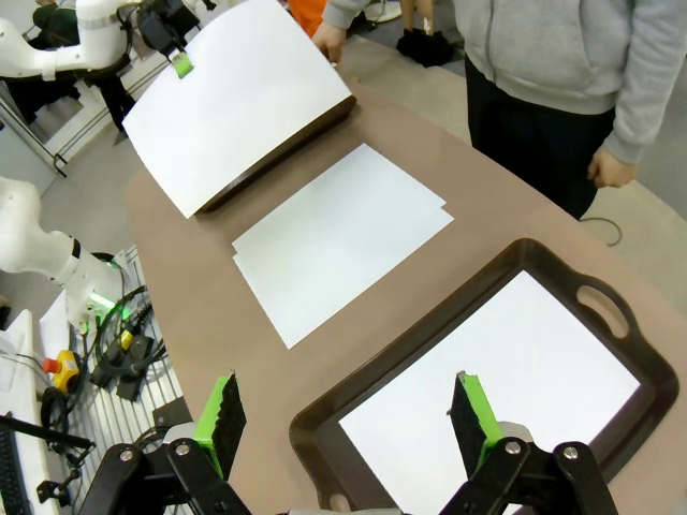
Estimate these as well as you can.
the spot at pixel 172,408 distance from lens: 680 mm
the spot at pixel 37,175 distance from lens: 3365 mm
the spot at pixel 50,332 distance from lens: 926 mm
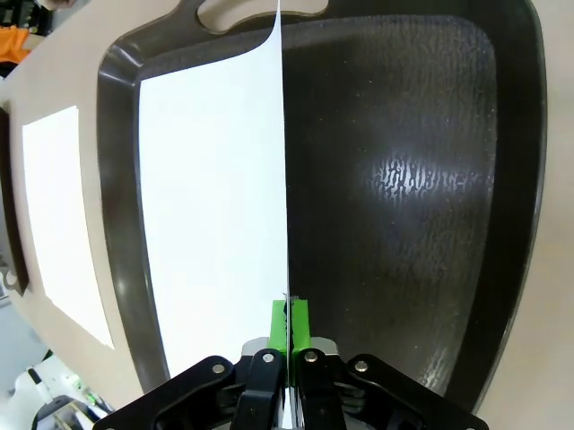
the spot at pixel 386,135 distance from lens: 152 mm
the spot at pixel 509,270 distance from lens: 132 mm
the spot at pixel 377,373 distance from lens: 89 mm
